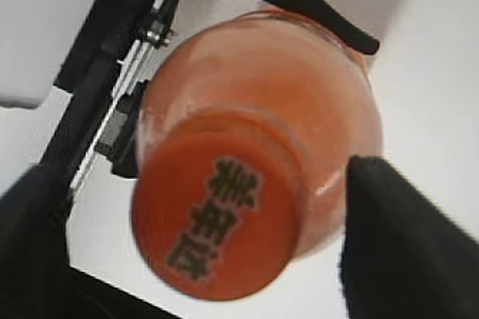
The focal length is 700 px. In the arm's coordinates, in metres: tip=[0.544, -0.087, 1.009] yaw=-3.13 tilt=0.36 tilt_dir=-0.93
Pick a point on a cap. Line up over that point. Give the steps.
Cap: pixel (218, 208)
Going straight down, the gripper lands at: (206, 217)
Offset right in the image: about 0.004 m
Offset up in the image: about 0.005 m
Image right, in the arm's axes = (cos(yaw), sin(yaw)) = (cos(-3.13), sin(-3.13)) = (-1.000, -0.012)
Image up, in the arm's axes = (-sin(yaw), cos(yaw)) = (0.012, -1.000)
Move = offset right * image right + offset up * image up = 0.004 * (-1.000, -0.012) + 0.005 * (0.012, -1.000) = (-0.004, -0.005) m
Target = tip + move = (0.544, -0.087) + (-0.004, -0.005) = (0.540, -0.092) m
Length of the move = sqrt((-0.004)^2 + (-0.005)^2) = 0.006 m
Lined up before the move (within 0.02 m)? 0.006 < 0.02, so yes
